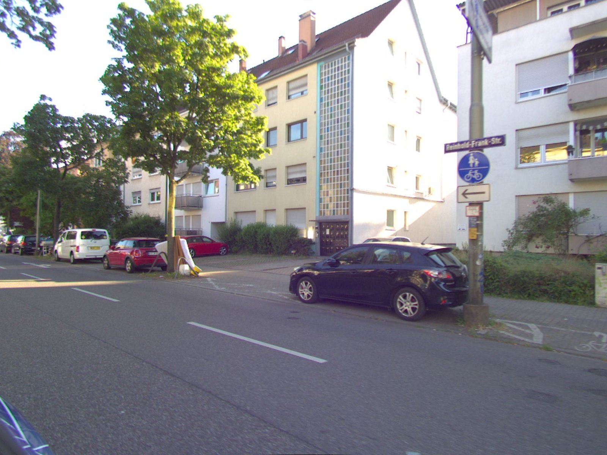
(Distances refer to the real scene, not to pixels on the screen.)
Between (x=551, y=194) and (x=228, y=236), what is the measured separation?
19.5 metres

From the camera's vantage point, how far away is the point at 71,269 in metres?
17.6

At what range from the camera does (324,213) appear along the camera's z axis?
903 inches

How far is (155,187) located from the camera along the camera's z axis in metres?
37.4

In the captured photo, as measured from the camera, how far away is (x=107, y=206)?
877 inches

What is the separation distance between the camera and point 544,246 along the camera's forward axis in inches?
607

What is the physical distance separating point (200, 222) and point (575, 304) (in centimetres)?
2779

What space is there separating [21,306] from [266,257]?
1702cm

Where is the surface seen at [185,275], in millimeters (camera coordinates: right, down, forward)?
(-4339, 1723, 14059)

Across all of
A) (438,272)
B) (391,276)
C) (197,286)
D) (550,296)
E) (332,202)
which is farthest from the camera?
(332,202)

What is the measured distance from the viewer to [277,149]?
25.5 metres

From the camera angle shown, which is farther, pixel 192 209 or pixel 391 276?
pixel 192 209

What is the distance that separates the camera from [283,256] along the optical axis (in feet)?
76.4

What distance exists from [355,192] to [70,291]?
14922 mm

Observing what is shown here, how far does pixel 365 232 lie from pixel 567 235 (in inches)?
390

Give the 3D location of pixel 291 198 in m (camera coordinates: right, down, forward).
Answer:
(-0.77, -1.82, 24.43)

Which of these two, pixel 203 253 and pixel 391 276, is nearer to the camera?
pixel 391 276

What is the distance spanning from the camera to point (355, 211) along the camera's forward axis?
21.3 meters

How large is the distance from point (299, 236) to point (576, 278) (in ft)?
53.3

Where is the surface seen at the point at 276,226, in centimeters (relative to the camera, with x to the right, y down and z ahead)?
(-181, -8, 2530)

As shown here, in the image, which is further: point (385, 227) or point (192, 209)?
point (192, 209)

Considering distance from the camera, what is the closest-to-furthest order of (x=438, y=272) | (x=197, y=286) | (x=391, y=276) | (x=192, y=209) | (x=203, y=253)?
(x=438, y=272) → (x=391, y=276) → (x=197, y=286) → (x=203, y=253) → (x=192, y=209)

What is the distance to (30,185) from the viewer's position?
74.4 ft
